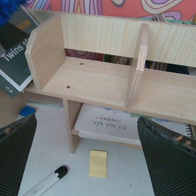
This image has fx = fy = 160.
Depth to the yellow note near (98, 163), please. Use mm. Somewhere near 479 millimetres.
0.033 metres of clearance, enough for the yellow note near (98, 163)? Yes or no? no
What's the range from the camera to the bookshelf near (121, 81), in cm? It's 36.2 centimetres away.
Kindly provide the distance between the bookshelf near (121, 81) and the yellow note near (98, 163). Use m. approx 0.261 metres
